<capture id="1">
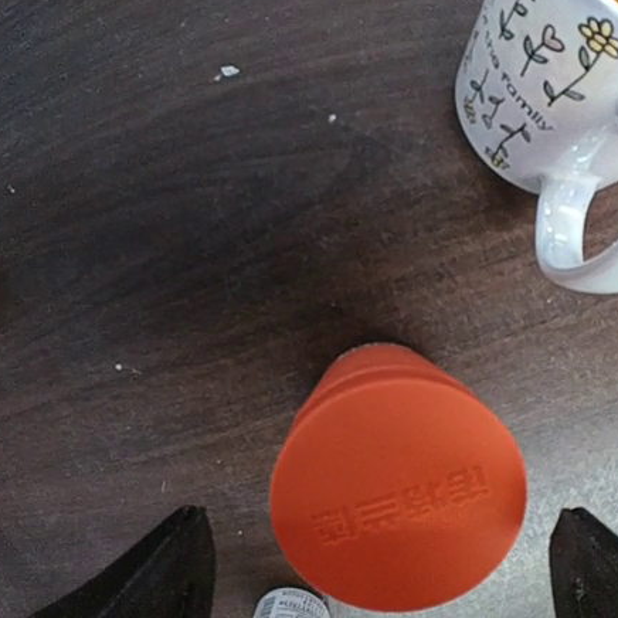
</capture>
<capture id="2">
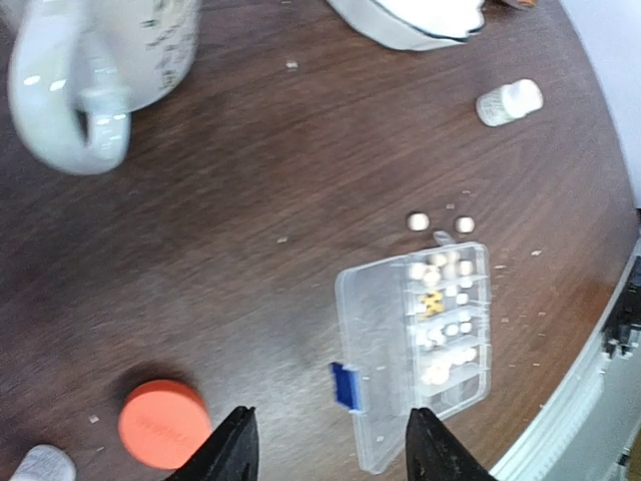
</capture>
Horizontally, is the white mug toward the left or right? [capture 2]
Left

